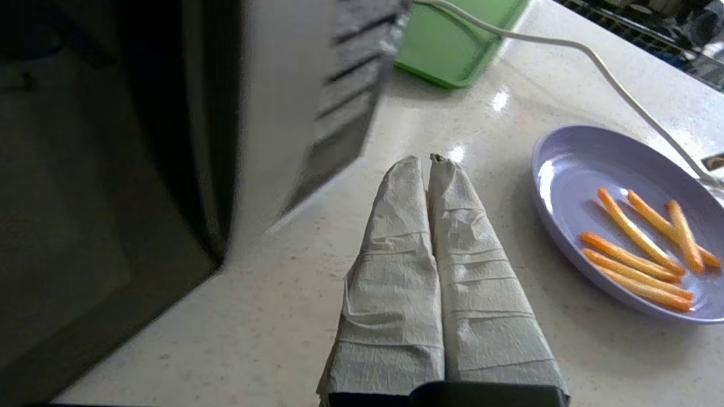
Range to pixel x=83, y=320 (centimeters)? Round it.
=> 21 cm.
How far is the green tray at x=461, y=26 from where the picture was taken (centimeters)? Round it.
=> 50 cm.
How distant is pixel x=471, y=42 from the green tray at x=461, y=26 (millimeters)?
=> 30 mm.
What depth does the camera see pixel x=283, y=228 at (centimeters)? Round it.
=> 27 cm.
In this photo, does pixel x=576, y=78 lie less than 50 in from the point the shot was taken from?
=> Yes.
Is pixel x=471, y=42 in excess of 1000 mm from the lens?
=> No.
